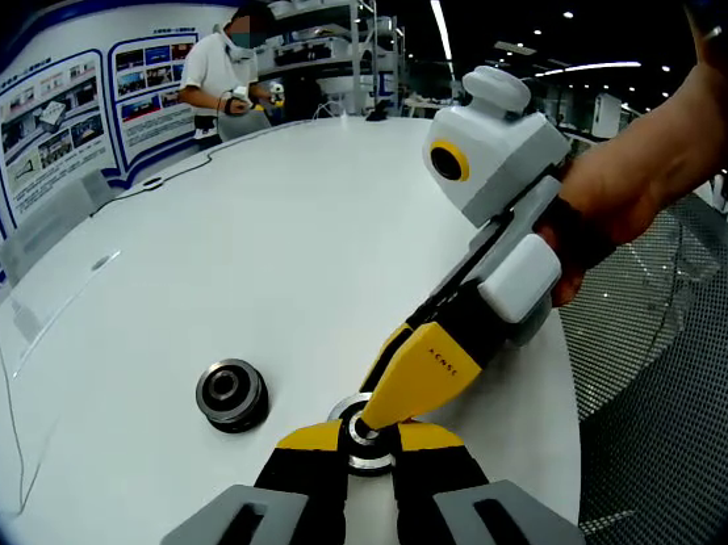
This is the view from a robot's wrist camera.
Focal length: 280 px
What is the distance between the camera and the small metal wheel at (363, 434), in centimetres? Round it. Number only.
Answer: 12
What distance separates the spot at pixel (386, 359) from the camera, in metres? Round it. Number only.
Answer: 0.14
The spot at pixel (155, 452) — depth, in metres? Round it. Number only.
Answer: 0.11
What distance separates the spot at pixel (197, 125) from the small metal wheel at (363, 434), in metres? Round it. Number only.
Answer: 1.71
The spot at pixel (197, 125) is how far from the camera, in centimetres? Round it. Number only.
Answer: 121
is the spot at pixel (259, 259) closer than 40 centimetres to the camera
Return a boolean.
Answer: true
